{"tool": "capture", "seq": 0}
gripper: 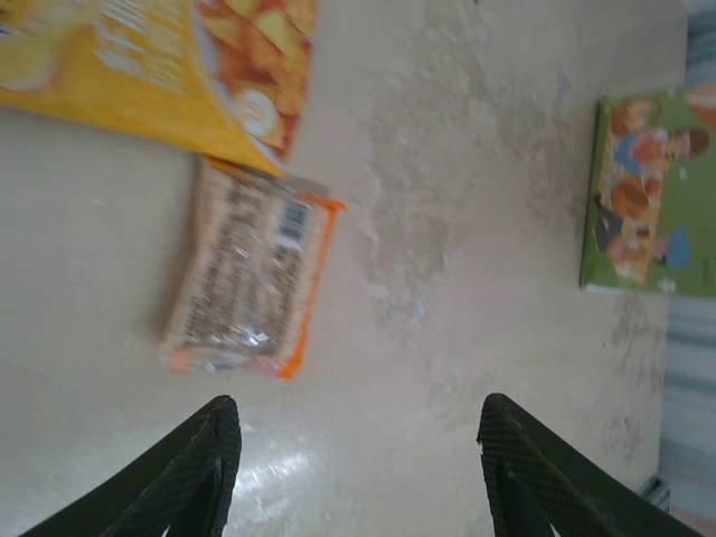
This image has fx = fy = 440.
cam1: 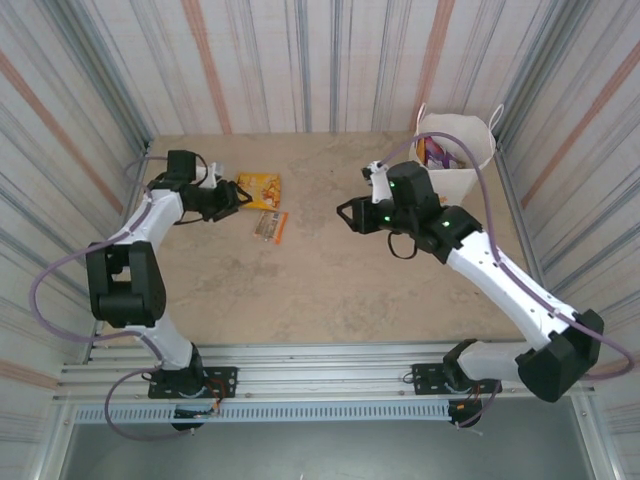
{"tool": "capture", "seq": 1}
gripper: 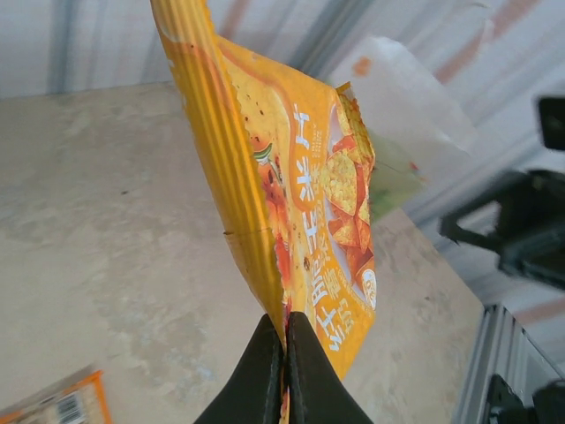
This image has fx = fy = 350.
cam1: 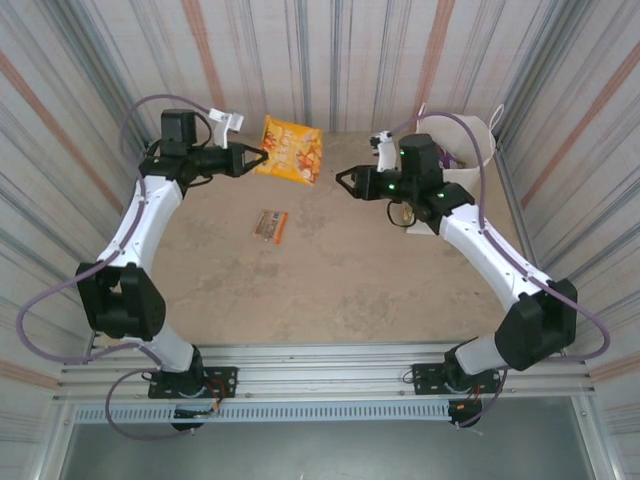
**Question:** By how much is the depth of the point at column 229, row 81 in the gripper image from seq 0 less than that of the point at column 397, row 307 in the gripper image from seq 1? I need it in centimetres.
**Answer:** 39.5

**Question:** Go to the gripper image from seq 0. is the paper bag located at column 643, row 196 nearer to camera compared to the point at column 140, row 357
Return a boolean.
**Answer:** false

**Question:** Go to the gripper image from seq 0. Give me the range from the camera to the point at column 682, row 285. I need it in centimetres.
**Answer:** 39.1

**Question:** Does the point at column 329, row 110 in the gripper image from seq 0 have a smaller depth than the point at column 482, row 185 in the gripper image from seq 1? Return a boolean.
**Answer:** true

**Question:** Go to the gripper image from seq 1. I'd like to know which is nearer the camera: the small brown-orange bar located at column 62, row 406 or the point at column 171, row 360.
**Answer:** small brown-orange bar located at column 62, row 406

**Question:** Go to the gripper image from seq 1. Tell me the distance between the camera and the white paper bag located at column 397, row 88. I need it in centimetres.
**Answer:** 37.5

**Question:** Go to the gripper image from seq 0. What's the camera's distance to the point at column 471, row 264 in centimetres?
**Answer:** 34.0

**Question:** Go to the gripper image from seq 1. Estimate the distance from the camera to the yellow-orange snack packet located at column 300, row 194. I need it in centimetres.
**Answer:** 11.7

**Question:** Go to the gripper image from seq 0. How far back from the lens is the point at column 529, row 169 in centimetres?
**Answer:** 38.6

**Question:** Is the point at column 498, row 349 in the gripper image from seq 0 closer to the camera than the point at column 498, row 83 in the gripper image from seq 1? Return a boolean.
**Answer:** true

